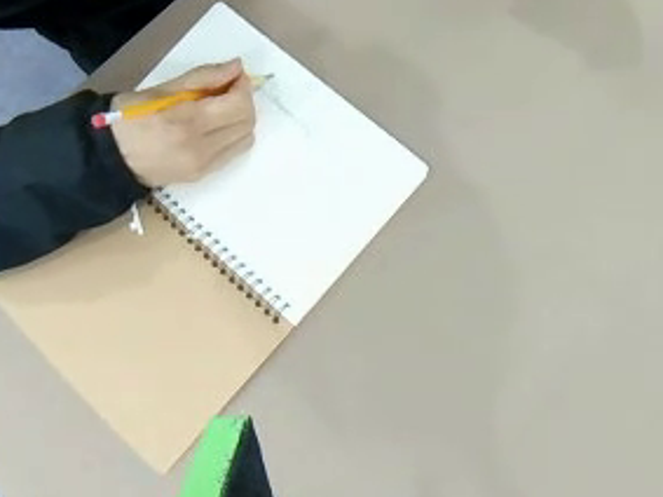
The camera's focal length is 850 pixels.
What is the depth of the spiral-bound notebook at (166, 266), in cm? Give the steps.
True size ≈ 28.1 cm
Opposite edges: (69, 380), (322, 85)
Apparent size = √((322 - 69)² + (380 - 85)²) = 389 px
Depth = focal length · true size / apparent size = 850 · 28.1 / 389 = 61.4 cm
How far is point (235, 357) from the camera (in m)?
0.56
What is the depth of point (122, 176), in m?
0.54
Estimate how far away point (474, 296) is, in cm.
56.2
